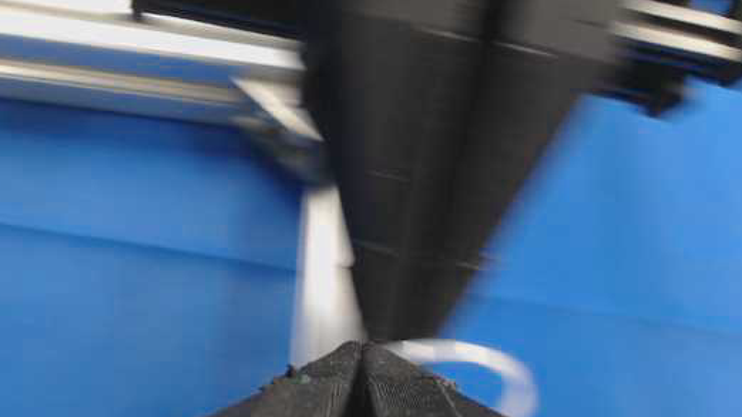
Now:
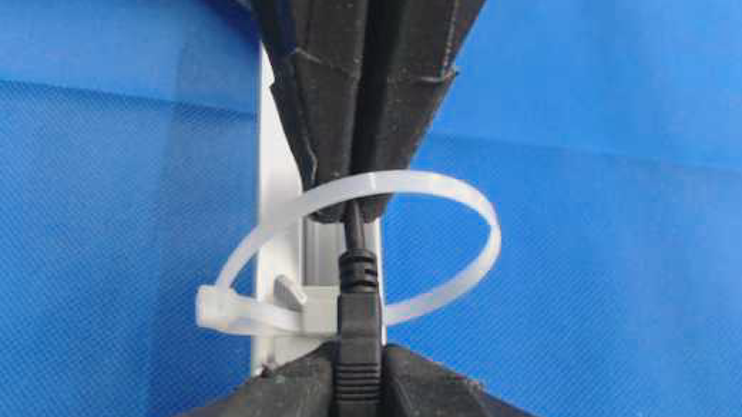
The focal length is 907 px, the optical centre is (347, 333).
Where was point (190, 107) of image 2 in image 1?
[246, 263]
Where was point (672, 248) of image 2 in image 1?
[671, 398]
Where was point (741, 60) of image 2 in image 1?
[729, 231]
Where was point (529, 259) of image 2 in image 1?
[543, 405]
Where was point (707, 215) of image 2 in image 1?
[701, 369]
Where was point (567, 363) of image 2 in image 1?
out of view
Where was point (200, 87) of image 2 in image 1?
[255, 245]
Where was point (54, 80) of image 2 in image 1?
[130, 236]
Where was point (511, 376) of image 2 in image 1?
out of view
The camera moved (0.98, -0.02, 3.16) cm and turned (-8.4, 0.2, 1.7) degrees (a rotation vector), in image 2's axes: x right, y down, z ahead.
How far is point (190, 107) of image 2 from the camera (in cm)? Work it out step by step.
Same point in image 1: (246, 263)
Lens distortion: small
Corrected for the turn = (246, 263) rotated by (8.4, -0.2, -1.7) degrees = (236, 130)
Disparity in x = 236 - 190 = 46 px
Pixels from centre = 236 - 347 = -111 px
Depth = (focal length · move right - pixels from centre · move ahead) / disparity = (907 · 0.98 - (-111) · 3.16) / 46 = (888.86 - (-350.76)) / 46 = 1239.62 / 46 = 26.9 cm
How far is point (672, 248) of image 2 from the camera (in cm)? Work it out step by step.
Same point in image 1: (671, 398)
Lens distortion: small
Corrected for the turn = (671, 398) rotated by (8.4, -0.2, -1.7) degrees = (668, 255)
Disparity in y = 255 - 248 = 7 px, too small to triangulate
Depth ≈ 26.5 cm
